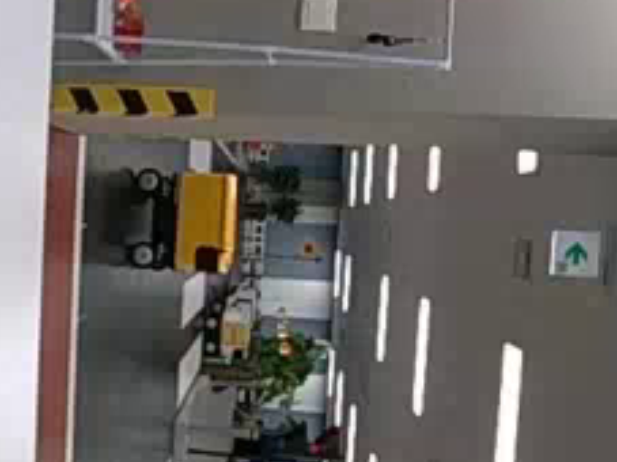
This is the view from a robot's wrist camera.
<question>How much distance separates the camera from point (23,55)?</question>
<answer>56 cm</answer>
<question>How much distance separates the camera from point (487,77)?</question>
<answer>219 cm</answer>
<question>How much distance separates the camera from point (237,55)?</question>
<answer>216 cm</answer>
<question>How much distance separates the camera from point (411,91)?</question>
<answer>218 cm</answer>
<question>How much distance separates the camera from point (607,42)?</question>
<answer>220 cm</answer>
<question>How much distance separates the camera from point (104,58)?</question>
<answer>211 cm</answer>
